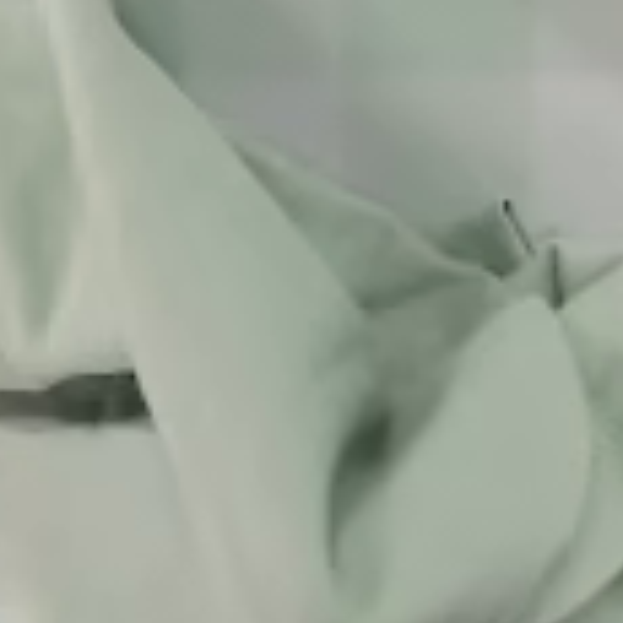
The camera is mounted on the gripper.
- In this picture, how far from the camera is the spot at (593, 257)? Round it. Don't use digits.
- Twenty-one centimetres
- quick q: the spot at (246, 40) under 30 centimetres from the cam? Return a boolean.
- True
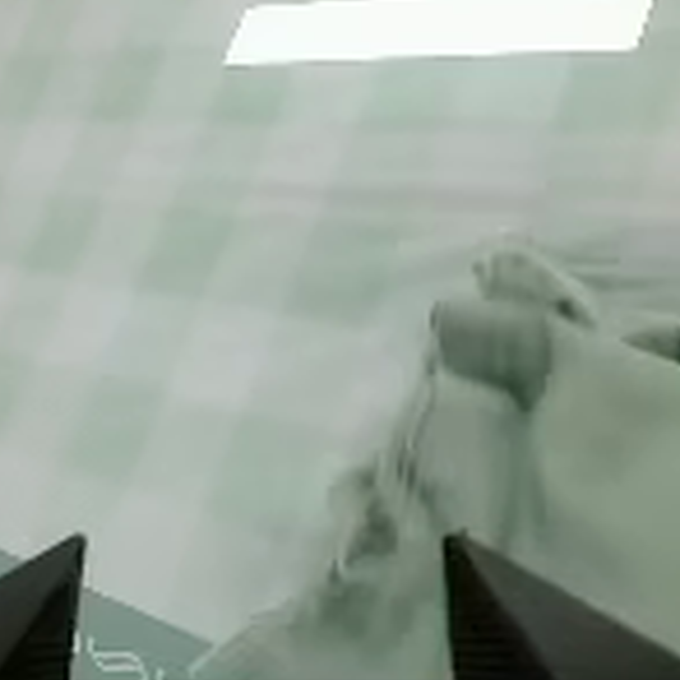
- In this picture, how far from the camera is the spot at (478, 511)? Round it. Don't use digits.
- Thirty-one centimetres
- quick q: the spot at (414, 99) under 90 centimetres from the cam? Return a boolean.
- True
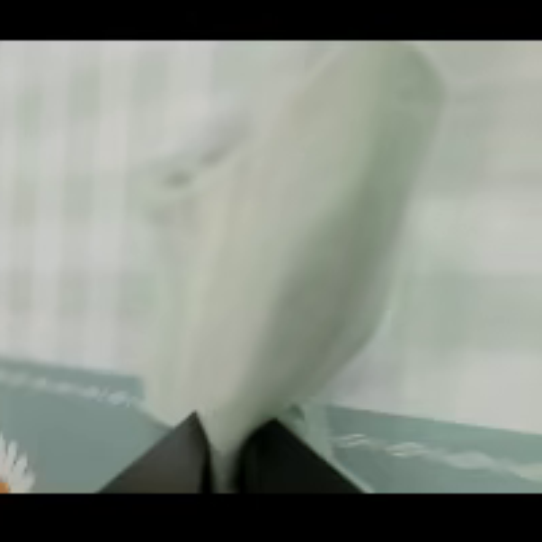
- In this picture, how far from the camera is the spot at (187, 219)? Round it. Don't use digits.
- Forty-four centimetres
- quick q: the spot at (459, 448) under 60 centimetres from the cam? Return a boolean.
- True
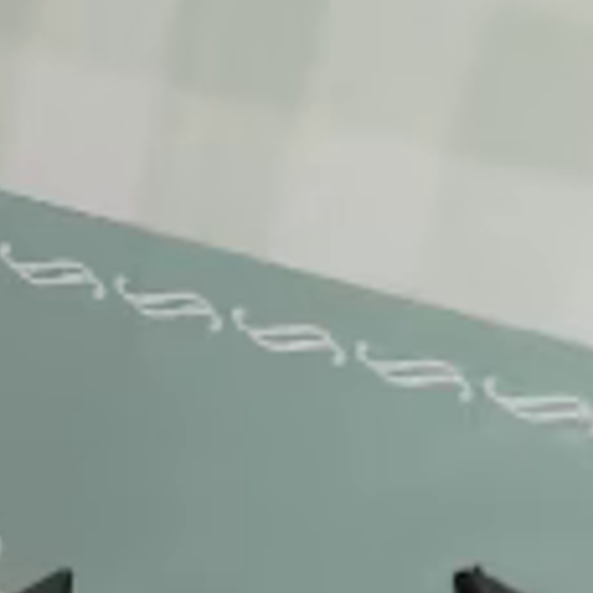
- In this picture, how far from the camera is the spot at (79, 208)? Round it. Don't use digits.
- Thirty-three centimetres
- quick q: the spot at (363, 152) under 80 centimetres from the cam? Return a boolean.
- True
